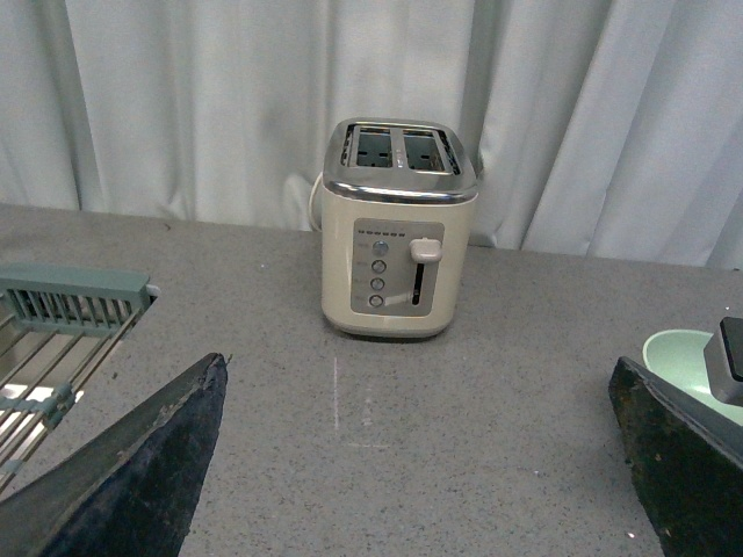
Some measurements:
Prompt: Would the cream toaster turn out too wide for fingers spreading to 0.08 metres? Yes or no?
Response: Yes.

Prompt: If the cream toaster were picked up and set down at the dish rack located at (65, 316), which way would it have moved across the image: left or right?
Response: left

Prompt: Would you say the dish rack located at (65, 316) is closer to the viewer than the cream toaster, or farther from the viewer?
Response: farther

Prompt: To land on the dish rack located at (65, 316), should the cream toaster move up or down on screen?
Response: down

